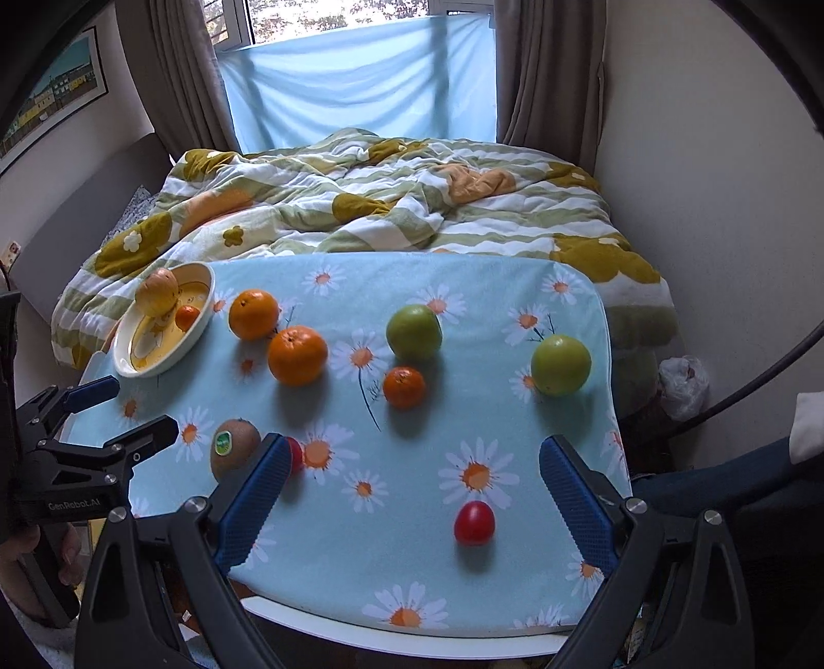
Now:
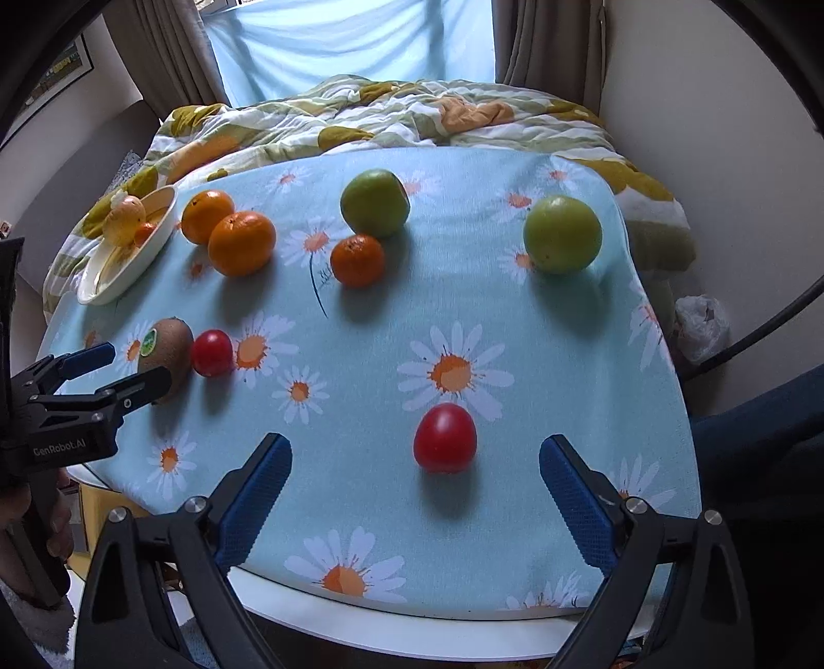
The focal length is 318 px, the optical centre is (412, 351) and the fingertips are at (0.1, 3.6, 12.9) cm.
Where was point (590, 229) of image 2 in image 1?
[583, 365]
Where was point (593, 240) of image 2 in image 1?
[583, 372]
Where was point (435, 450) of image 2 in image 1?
[469, 533]
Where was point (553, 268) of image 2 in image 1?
[551, 394]
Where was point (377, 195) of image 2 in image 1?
[419, 333]
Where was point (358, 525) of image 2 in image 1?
[414, 580]
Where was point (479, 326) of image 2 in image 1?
[496, 440]
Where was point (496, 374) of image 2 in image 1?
[507, 476]
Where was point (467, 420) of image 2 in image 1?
[489, 511]
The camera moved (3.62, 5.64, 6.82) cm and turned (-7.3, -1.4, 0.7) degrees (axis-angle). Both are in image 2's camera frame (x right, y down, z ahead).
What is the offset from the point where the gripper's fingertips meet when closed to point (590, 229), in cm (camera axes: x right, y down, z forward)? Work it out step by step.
Match in image 1: (583, 365)
Lens distortion: too large to triangulate
Estimated depth ≈ 16.3 cm
Right of the camera ≈ 11.0 cm
Down from the camera ≈ -7.5 cm
Offset = (right, down, depth) - fingertips = (11.0, -7.5, 16.3) - (0.1, 3.6, 12.9) = (10.9, -11.1, 3.4) cm
If I closed now, would that point be between the fingertips? no
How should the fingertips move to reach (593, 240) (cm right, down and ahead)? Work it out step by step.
Match in image 1: (583, 372)
Lens distortion: too large to triangulate
Estimated depth ≈ 16.5 cm
Right of the camera ≈ 11.2 cm
Down from the camera ≈ -6.9 cm
Offset = (right, down, depth) - fingertips = (11.2, -6.9, 16.5) - (0.1, 3.6, 12.9) = (11.1, -10.5, 3.6) cm
If I closed now, would that point be between the fingertips? no
